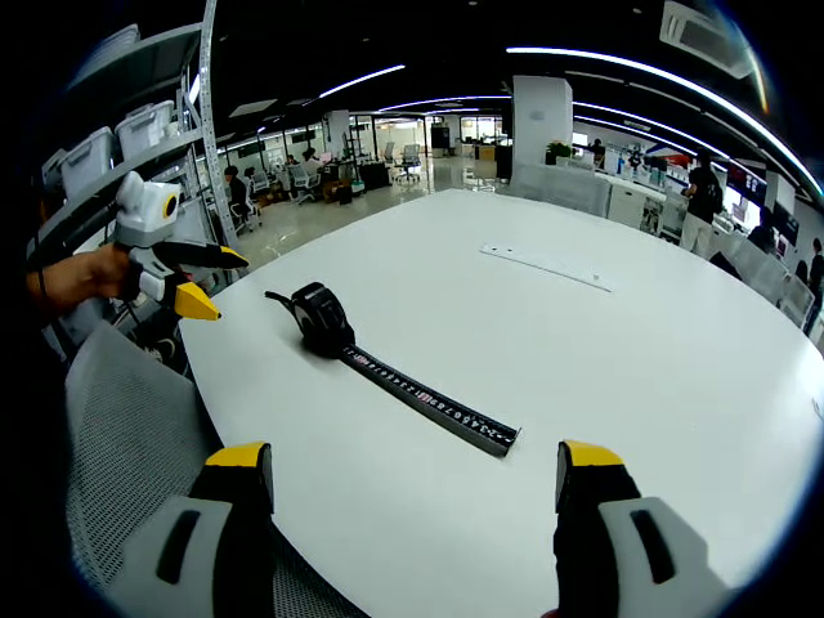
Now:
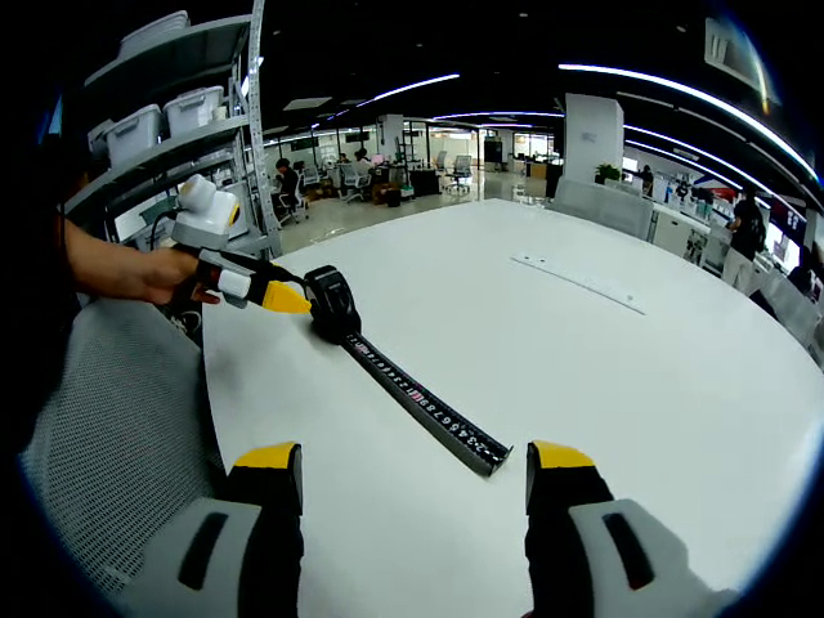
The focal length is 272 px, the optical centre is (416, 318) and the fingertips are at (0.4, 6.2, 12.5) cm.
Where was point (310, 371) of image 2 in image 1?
[315, 388]
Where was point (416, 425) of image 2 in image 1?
[429, 423]
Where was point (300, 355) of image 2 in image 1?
[298, 372]
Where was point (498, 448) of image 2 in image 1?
[508, 431]
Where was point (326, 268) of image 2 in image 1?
[313, 285]
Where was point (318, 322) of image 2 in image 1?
[311, 339]
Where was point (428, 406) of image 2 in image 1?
[437, 404]
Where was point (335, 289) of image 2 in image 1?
[327, 306]
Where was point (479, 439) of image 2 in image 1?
[490, 426]
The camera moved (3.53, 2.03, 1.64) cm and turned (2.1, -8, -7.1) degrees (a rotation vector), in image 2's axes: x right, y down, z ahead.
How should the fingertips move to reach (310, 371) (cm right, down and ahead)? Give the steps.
Same point in image 1: (315, 388)
Lens distortion: small
Corrected for the turn = (315, 388) rotated by (-2.1, 8, 7.1) degrees = (347, 385)
Disparity in x = 347 - 310 = 37 px
Pixels from centre = 347 - 416 = -69 px
Depth = (focal length * move right - pixels from centre * move ahead) / disparity = (272 * 3.53 - (-69) * 1.64) / 37 = (960.16 - (-113.16)) / 37 = 1073.32 / 37 = 29.0 cm
Right of the camera: about -12.0 cm
Down from the camera: about 6.1 cm
From the fingertips = (right, down, depth) - fingertips = (-12.0, 6.1, 29.0) - (0.4, 6.2, 12.5) = (-12.4, -0.1, 16.5) cm
Would the fingertips close on that exact spot? no
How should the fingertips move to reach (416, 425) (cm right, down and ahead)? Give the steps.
Same point in image 1: (429, 423)
Lens distortion: small
Corrected for the turn = (429, 423) rotated by (-2.1, 8, 7.1) degrees = (454, 439)
Disparity in x = 454 - 416 = 38 px
Pixels from centre = 454 - 416 = 38 px
Depth = (focal length * move right - pixels from centre * move ahead) / disparity = (272 * 3.53 - 38 * 1.64) / 38 = (960.16 - 62.32) / 38 = 897.84 / 38 = 23.6 cm
Right of the camera: about 0.0 cm
Down from the camera: about 9.8 cm
From the fingertips = (right, down, depth) - fingertips = (0.0, 9.8, 23.6) - (0.4, 6.2, 12.5) = (-0.4, 3.6, 11.1) cm
Would the fingertips close on that exact spot? no
